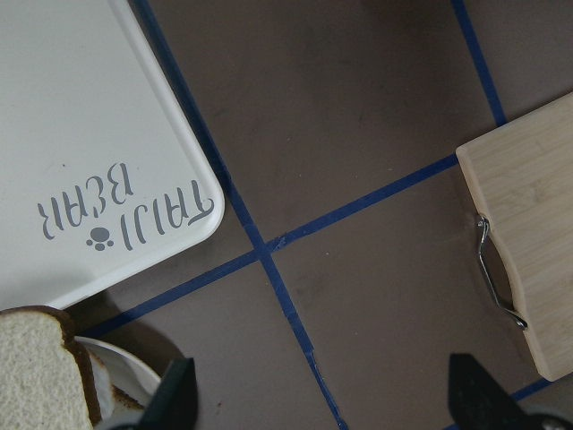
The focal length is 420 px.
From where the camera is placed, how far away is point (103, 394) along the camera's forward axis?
337 millimetres

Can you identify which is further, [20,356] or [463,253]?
[463,253]

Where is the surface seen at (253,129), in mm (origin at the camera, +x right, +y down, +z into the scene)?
(-29, -71, 345)

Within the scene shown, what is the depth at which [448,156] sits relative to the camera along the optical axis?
0.363 meters

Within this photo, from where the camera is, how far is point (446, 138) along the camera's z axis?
0.361m

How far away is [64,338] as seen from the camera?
0.311m

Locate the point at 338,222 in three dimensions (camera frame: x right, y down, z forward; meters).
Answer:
(0.044, 0.007, 0.362)

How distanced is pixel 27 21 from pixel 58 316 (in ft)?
0.743

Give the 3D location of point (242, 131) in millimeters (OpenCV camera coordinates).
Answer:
(-38, -69, 344)

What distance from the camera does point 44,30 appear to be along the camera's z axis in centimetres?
31.9

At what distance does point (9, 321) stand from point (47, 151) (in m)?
0.132

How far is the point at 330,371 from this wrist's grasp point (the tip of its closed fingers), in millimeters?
238

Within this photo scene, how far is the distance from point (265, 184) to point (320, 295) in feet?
0.359

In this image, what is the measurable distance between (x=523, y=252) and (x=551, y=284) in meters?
0.042

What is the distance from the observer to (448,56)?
352 millimetres

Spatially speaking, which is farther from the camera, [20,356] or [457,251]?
[457,251]

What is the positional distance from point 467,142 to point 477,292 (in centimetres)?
13.7

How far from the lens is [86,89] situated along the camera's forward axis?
32.7 cm

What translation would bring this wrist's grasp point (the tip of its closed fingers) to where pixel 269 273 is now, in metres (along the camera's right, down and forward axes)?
(-0.028, -0.007, 0.203)

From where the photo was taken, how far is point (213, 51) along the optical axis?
334 millimetres

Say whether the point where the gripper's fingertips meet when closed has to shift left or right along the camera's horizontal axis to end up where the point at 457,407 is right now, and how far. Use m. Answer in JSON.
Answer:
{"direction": "right", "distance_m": 0.045}

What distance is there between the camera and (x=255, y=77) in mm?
339

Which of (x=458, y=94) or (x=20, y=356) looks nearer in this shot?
(x=20, y=356)

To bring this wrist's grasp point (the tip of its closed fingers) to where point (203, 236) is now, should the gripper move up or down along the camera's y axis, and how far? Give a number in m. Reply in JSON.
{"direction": "up", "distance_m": 0.040}

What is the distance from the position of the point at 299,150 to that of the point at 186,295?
157 mm
